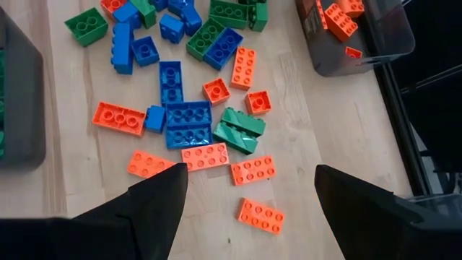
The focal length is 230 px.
does the blue block seen at (220, 53) fall within 50 cm of gripper tips
a: Yes
b: No
a
left or right of the jaws: the orange block seen at (116, 118)
a: right
b: left
b
At what distance from the camera does the orange block seen at (116, 118) appear?
a: 17.5 cm
b: 30.9 cm
c: 9.9 cm
d: 54.6 cm
b
